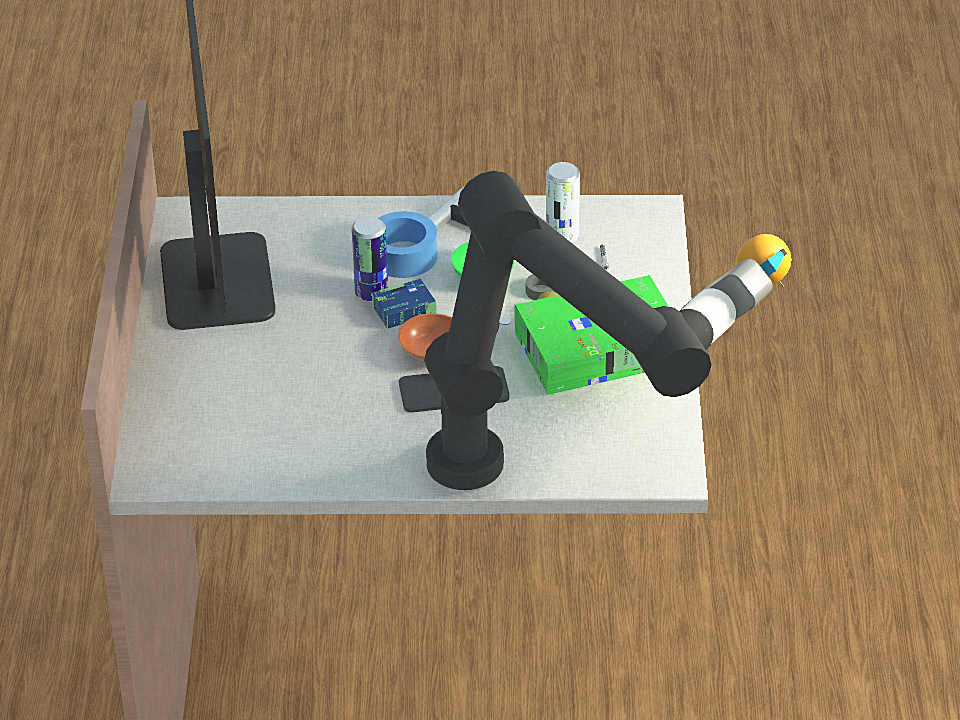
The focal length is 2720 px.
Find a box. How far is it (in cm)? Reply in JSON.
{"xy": [403, 302], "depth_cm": 421.9}
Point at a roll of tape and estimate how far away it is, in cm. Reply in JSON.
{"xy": [414, 233], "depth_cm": 436.3}
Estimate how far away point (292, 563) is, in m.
5.103
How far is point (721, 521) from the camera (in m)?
5.177
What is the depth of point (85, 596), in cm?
504.3
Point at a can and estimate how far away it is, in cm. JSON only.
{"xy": [563, 199], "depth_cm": 430.0}
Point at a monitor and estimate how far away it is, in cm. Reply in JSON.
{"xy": [195, 252], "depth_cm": 422.5}
